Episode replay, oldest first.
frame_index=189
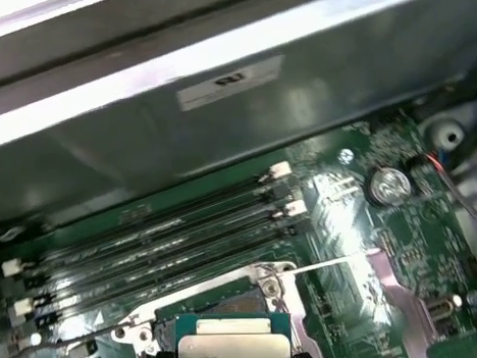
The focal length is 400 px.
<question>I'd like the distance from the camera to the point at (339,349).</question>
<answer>8.2 inches</answer>
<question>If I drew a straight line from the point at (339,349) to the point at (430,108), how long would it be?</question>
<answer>5.3 inches</answer>
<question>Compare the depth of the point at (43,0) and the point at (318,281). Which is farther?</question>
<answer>the point at (43,0)</answer>
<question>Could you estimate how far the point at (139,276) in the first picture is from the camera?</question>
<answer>8.1 inches</answer>
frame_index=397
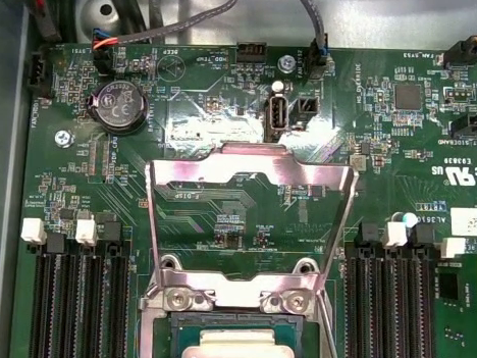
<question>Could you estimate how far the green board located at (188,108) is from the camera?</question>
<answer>6.8 inches</answer>
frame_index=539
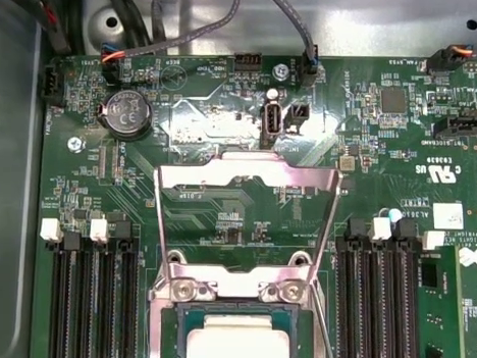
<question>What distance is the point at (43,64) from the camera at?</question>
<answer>7.2 inches</answer>
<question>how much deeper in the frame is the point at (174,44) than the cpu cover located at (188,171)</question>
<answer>1.7 inches</answer>
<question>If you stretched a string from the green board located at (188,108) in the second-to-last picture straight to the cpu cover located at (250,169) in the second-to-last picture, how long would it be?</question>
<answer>2.7 inches</answer>
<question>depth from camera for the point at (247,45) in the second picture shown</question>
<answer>6.9 inches</answer>
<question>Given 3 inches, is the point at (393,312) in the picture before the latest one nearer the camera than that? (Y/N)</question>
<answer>N</answer>
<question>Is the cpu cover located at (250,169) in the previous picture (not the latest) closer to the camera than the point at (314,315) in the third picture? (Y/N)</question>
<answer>Y</answer>
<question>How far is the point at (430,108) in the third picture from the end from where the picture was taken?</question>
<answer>8.6 inches</answer>
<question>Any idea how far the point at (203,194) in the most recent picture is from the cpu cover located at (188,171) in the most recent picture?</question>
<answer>2.1 inches</answer>
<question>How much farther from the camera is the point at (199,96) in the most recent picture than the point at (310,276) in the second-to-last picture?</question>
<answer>1.2 inches</answer>
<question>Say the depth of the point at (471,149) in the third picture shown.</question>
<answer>7.6 inches</answer>
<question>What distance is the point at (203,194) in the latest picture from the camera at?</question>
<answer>7.1 inches</answer>
